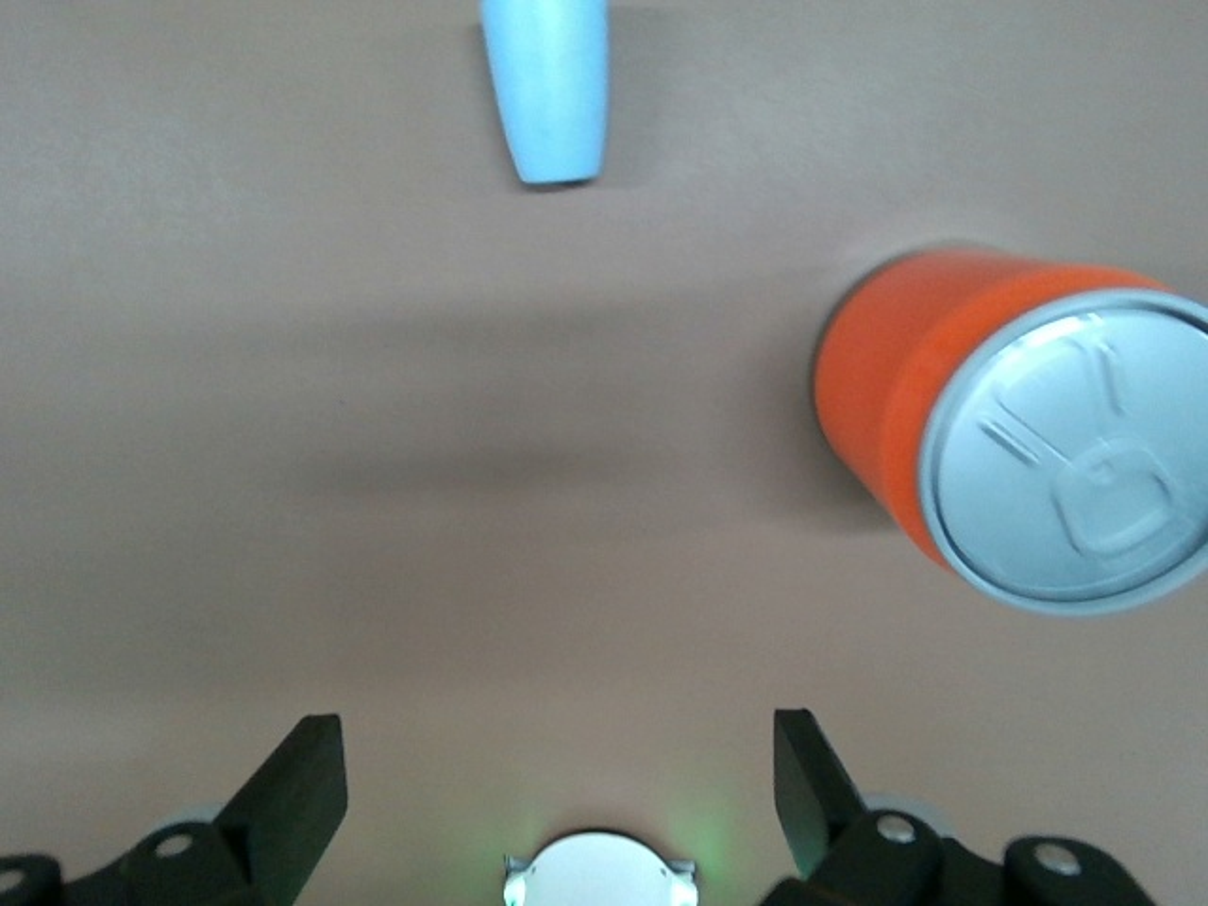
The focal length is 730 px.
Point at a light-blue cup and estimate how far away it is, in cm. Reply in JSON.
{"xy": [548, 46], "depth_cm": 42.1}
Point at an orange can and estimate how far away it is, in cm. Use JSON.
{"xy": [1016, 401], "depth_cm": 34.5}
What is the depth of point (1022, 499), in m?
0.359
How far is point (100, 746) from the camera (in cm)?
69.4
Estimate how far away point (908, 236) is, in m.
0.511
